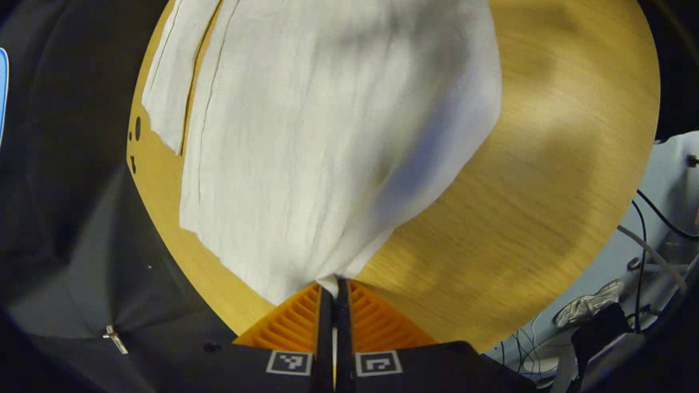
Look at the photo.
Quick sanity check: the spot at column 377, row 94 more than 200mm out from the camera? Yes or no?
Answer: No
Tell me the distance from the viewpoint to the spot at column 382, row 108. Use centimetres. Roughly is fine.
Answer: 11
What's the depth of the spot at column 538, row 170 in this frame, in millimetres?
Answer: 82
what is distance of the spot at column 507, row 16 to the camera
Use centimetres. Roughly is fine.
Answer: 7
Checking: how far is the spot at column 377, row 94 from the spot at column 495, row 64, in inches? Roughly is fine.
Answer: 2
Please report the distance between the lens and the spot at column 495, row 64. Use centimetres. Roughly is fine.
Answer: 8
